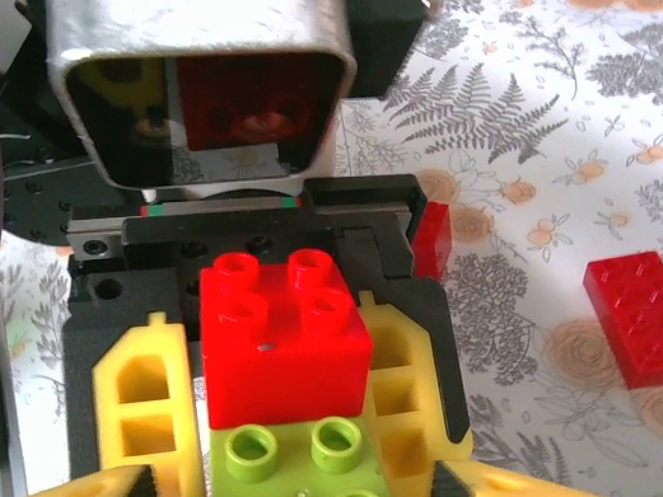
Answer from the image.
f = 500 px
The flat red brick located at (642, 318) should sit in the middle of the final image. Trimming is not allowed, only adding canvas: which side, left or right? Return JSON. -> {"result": "right"}
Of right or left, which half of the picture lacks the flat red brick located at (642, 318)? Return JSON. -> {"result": "left"}
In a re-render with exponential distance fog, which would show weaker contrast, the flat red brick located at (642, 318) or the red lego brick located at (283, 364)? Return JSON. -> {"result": "the flat red brick"}
